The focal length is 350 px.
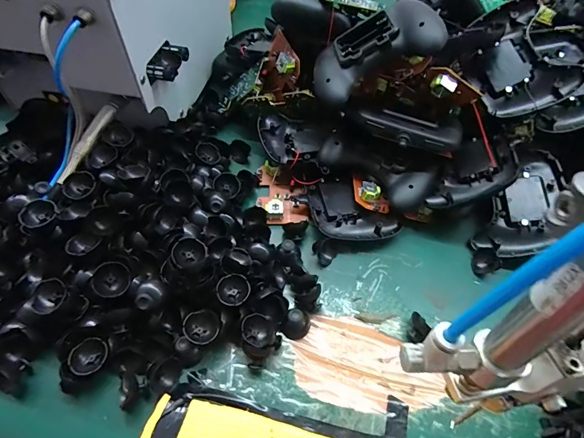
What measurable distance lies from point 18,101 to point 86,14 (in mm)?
210

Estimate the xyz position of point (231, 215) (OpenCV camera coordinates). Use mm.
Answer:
(-61, -3, 359)

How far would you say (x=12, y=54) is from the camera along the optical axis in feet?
1.137

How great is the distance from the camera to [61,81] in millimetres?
298

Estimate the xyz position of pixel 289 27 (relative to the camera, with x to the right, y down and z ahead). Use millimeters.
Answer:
(-3, -204, 377)

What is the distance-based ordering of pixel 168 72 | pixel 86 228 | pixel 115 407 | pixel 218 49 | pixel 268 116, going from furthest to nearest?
1. pixel 218 49
2. pixel 268 116
3. pixel 168 72
4. pixel 86 228
5. pixel 115 407

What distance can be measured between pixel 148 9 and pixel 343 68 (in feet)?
0.628

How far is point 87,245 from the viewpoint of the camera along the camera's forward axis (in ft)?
0.999

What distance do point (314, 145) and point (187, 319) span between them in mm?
233

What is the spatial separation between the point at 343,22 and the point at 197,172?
218mm

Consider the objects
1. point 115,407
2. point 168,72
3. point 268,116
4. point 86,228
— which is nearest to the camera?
point 115,407

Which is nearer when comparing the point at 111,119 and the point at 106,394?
the point at 106,394

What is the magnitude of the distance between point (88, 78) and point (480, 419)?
434 mm

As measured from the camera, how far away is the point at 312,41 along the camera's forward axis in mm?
377

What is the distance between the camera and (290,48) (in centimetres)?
39.5

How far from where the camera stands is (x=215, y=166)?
0.394 metres

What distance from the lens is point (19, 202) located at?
306 millimetres

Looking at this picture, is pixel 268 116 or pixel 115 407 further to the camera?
pixel 268 116

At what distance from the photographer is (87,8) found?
282 mm

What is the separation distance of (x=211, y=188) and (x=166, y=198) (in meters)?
0.054

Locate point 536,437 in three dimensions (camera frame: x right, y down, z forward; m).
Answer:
(0.185, 0.165, 0.267)

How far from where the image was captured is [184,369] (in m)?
0.284

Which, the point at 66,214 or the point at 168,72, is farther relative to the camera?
the point at 168,72
